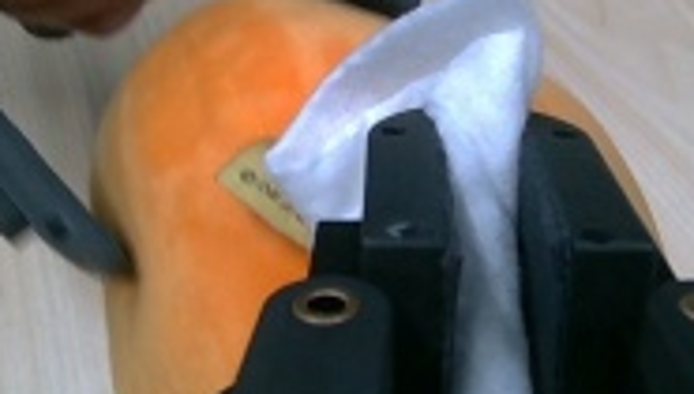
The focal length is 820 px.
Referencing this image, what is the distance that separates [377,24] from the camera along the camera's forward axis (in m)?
0.15

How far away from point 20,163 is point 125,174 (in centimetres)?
1.8

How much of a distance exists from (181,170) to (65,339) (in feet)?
0.44

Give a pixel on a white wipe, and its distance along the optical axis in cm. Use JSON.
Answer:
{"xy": [448, 88], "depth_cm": 11.0}

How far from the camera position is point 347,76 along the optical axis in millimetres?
113

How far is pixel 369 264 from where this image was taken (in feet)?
0.24

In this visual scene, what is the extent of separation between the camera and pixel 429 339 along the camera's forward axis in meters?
0.07

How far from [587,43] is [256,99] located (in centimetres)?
18.7

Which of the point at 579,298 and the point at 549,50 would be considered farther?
the point at 549,50

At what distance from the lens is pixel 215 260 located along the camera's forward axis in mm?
113

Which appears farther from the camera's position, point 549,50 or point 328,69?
point 549,50

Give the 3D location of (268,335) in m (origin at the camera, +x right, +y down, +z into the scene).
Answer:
(-0.006, 0.011, 0.065)

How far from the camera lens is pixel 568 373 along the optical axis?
2.96 inches

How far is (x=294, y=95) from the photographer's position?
12.7 cm

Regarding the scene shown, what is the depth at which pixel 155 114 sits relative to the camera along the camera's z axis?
14.5 cm

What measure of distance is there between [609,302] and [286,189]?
48mm

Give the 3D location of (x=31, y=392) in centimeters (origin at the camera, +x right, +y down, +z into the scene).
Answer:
(-8.7, 5.4, 23.7)
